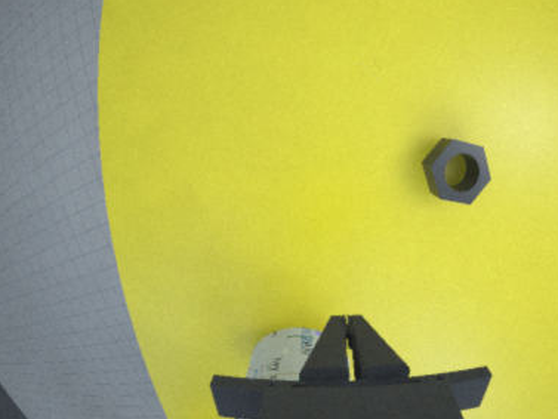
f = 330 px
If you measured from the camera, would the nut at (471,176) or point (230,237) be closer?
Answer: the nut at (471,176)
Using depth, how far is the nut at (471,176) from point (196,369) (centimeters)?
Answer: 22.8 cm
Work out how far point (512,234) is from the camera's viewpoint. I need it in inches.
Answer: 6.6 in
